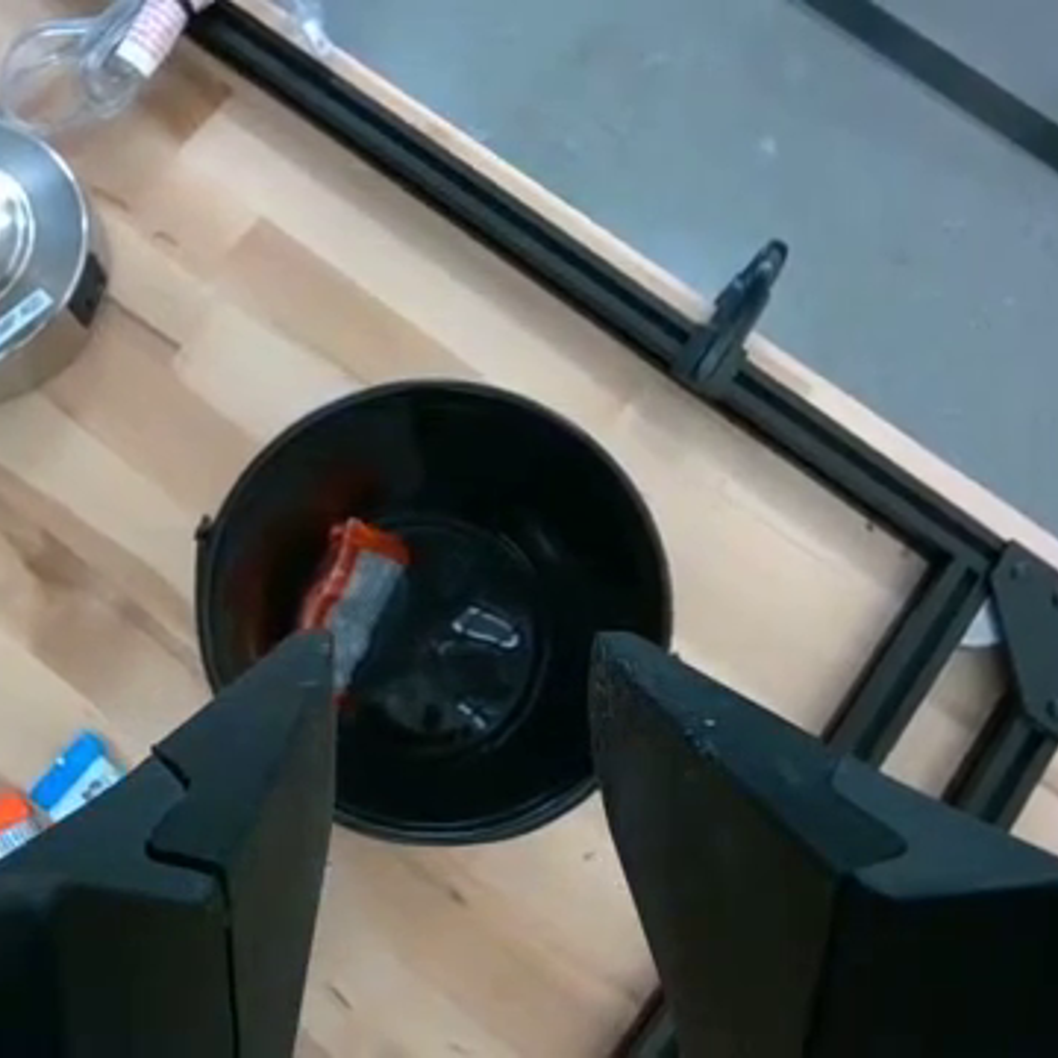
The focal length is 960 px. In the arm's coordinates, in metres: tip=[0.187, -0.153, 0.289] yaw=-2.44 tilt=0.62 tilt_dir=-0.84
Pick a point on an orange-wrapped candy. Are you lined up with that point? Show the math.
Orange-wrapped candy: pixel (342, 583)
Going straight down, the gripper lands at: (442, 755)
Offset right in the picture: about -0.041 m
Offset up in the picture: about 0.069 m
Picture right, in the arm's axes = (cos(yaw), sin(yaw)) = (cos(-2.44), sin(-2.44)) = (-0.764, -0.645)
Picture up, in the arm's axes = (-sin(yaw), cos(yaw)) = (0.645, -0.764)
Move = offset right * picture right + offset up * picture up = -0.041 * (-0.764, -0.645) + 0.069 * (0.645, -0.764) = (0.076, -0.026) m
Target = tip + move = (0.187, -0.153) + (0.076, -0.026) = (0.263, -0.179) m
Length of the move = sqrt(0.076^2 + (-0.026)^2) = 0.080 m
Lined up (within 0.02 m)? 0.080 >= 0.02, so no
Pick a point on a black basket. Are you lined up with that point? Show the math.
Black basket: pixel (433, 633)
Going straight down, the gripper lands at: (442, 755)
Offset right in the picture: about -0.004 m
Offset up in the picture: about 0.051 m
Picture right, in the arm's axes = (cos(yaw), sin(yaw)) = (cos(-2.44), sin(-2.44)) = (-0.764, -0.645)
Picture up, in the arm's axes = (-sin(yaw), cos(yaw)) = (0.645, -0.764)
Move = offset right * picture right + offset up * picture up = -0.004 * (-0.764, -0.645) + 0.051 * (0.645, -0.764) = (0.036, -0.036) m
Target = tip + move = (0.187, -0.153) + (0.036, -0.036) = (0.223, -0.189) m
Length of the move = sqrt(0.036^2 + (-0.036)^2) = 0.051 m
Lined up (within 0.02 m)? 0.051 >= 0.02, so no
